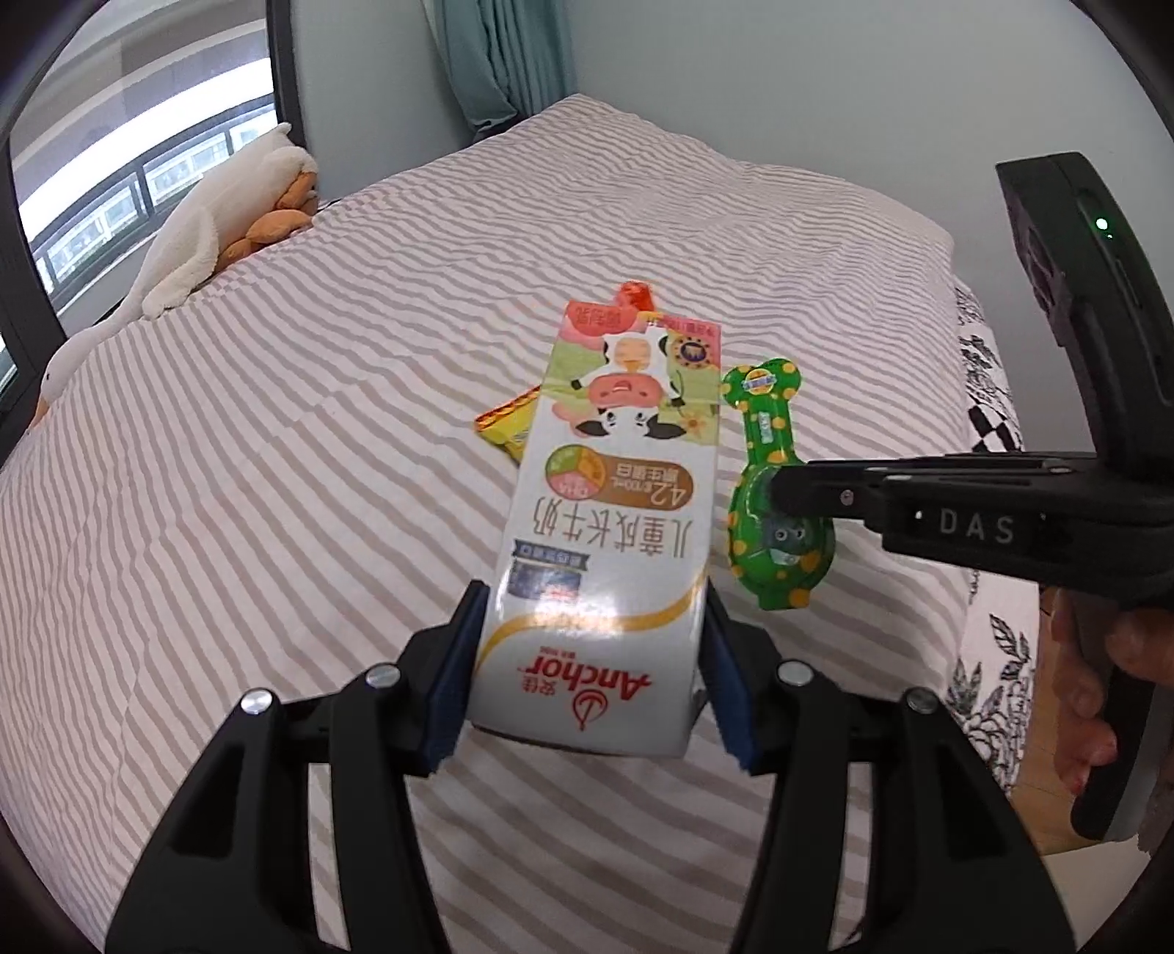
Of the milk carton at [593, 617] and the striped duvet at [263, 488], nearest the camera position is the milk carton.
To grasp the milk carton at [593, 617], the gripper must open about 46 millimeters.
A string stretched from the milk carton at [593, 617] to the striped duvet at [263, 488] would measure 327 millimeters.
